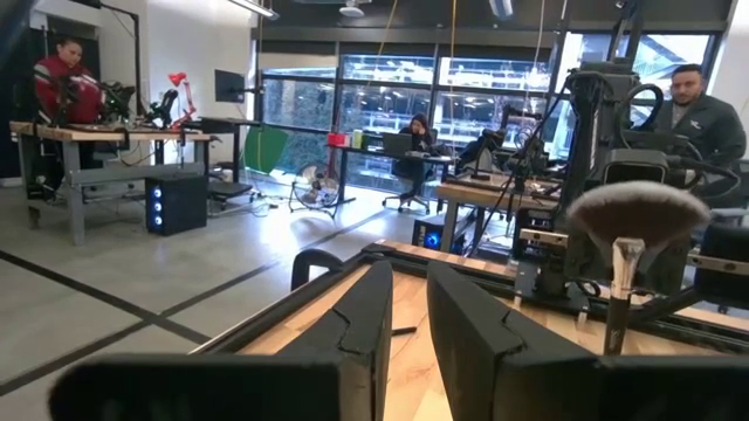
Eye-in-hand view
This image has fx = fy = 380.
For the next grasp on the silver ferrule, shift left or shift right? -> right
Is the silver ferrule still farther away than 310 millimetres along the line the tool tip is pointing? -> No.
